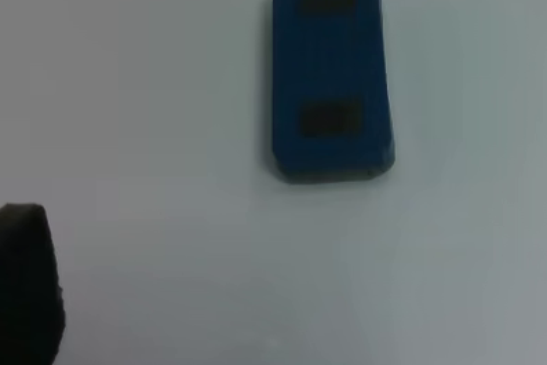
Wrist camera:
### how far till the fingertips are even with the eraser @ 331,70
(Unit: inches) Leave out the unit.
10.6

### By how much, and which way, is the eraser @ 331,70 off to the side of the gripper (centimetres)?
2.0 to the left

